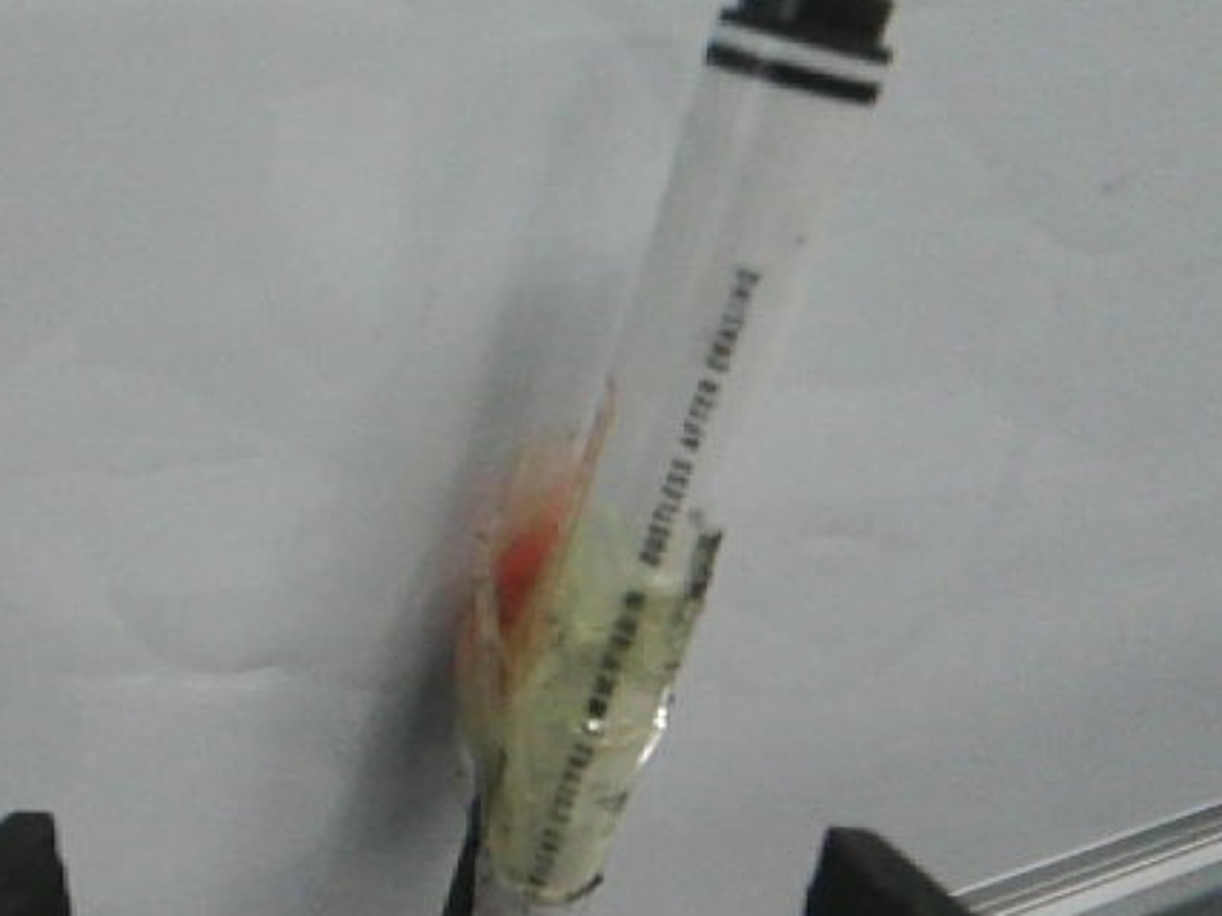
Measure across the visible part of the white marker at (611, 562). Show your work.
Actual size ≈ 2.2 cm
Edge pixels: (500, 524), (703, 593)
Apparent size = √((703 − 500)² + (593 − 524)²) = 214 px
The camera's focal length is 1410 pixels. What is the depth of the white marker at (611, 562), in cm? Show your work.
Distance = focal length × actual size / apparent size = 1410 × 2.2 / 214 = 14.5 cm
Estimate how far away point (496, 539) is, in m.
0.144
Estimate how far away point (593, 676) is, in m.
0.139
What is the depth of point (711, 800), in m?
0.181
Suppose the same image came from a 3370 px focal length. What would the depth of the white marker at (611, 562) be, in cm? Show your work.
Distance = focal length × actual size / apparent size = 3370 × 2.2 / 214 = 34.6 cm
